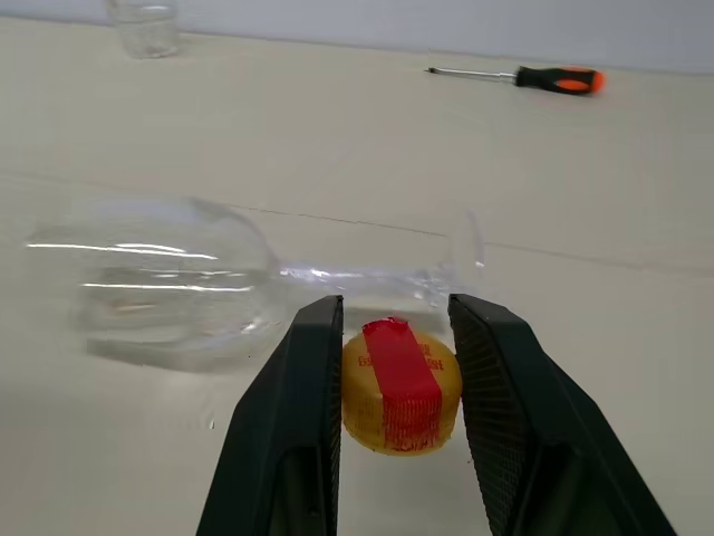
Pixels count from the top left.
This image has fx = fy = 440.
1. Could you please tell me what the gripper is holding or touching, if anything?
A yellow, rounded object with a red strip
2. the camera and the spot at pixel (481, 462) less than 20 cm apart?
yes
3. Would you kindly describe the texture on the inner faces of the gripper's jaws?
The inner faces of the dark jaws have a fine, ridged, grid-like texture.
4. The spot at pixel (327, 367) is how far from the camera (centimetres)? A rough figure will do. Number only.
7
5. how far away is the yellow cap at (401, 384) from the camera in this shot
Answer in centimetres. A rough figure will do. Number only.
8
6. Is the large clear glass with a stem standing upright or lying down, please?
The stemmed glass is lying on its side.
